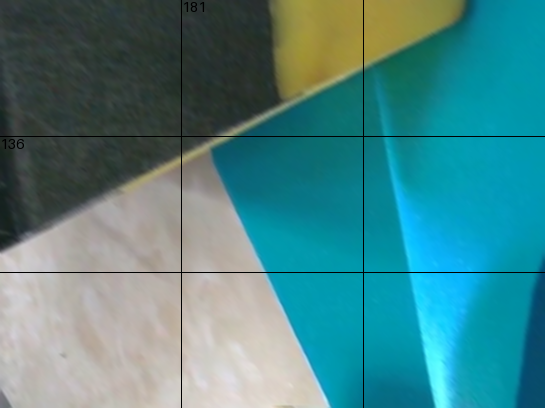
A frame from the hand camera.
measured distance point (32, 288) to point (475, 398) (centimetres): 22.0
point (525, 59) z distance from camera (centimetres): 7.7
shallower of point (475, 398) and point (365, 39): point (365, 39)
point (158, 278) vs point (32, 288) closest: point (158, 278)
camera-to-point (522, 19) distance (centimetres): 7.6
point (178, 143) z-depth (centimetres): 6.1
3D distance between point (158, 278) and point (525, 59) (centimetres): 12.1
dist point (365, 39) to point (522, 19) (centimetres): 2.8
